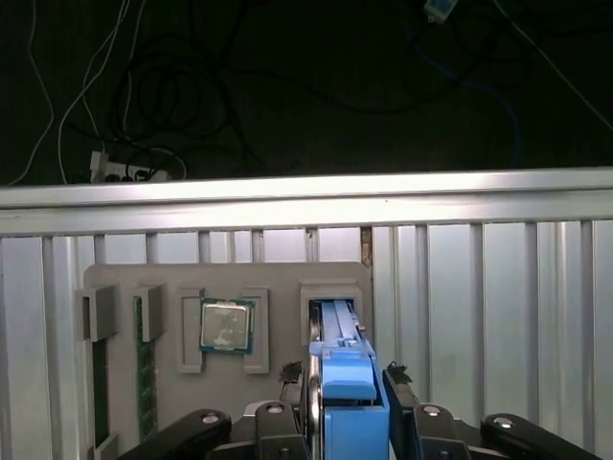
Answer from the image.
gripper aperture needed for the processor chip? Reply in plain English.

Measured across, the processor chip comes to 4 cm.

Is the grey parts tray farther from the camera than the disk, or is it the other way around? Reply in plain English.

Of the grey parts tray and the disk, the more distant from the viewpoint is the grey parts tray.

Please report the distance between the lens and the processor chip. Reply in plain English.

The depth of the processor chip is 26 cm.

